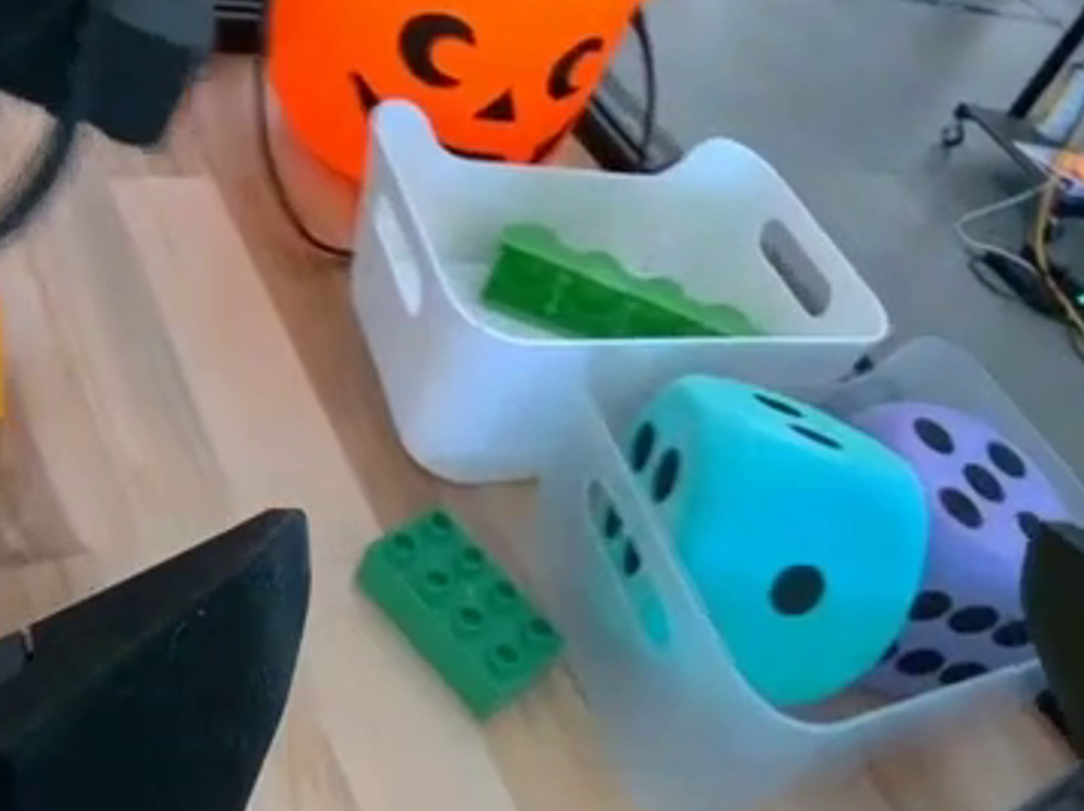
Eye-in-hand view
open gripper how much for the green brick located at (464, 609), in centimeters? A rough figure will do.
4
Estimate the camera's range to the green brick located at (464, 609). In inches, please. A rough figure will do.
12
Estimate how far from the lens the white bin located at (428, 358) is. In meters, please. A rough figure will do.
0.34
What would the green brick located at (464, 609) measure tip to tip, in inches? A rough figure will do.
3
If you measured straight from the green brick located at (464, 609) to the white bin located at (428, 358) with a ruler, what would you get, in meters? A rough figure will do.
0.09
